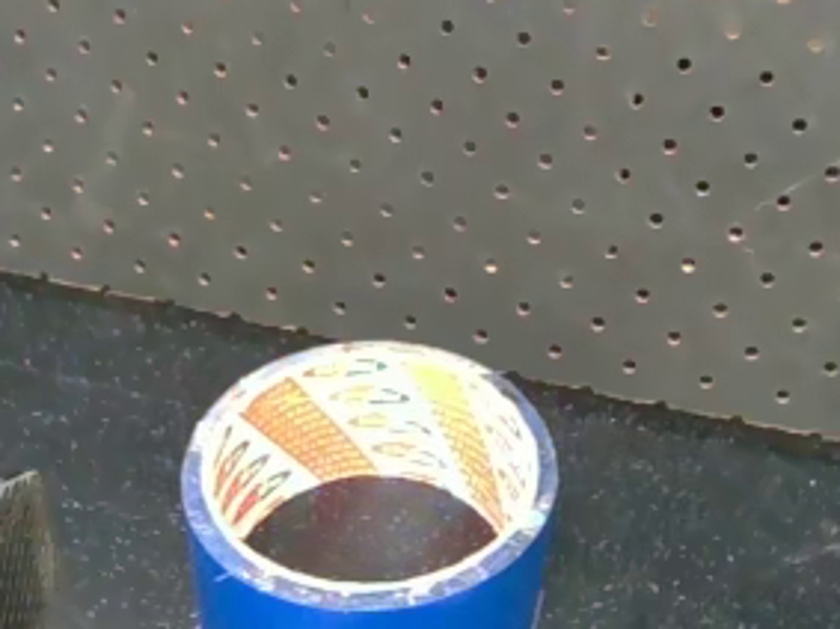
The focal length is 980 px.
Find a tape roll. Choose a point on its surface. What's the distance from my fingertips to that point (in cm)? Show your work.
Where the fingertips would meet: pixel (513, 483), depth ≈ 9.9 cm
Tape roll: pixel (387, 410), depth ≈ 28.0 cm
Ahead = object depth - fingertip depth = 28.0 - 9.9 = 18.1 cm
Right of the fingertips ≈ -3.6 cm
Down from the fingertips ≈ 3.5 cm
Straight-line distance = √(ahead² + right² + down²) = √(18.1² + (-3.6)² + 3.5²) = 18.8 cm
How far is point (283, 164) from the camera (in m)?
0.34
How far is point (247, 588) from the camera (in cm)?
20.9
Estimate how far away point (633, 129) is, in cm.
31.8
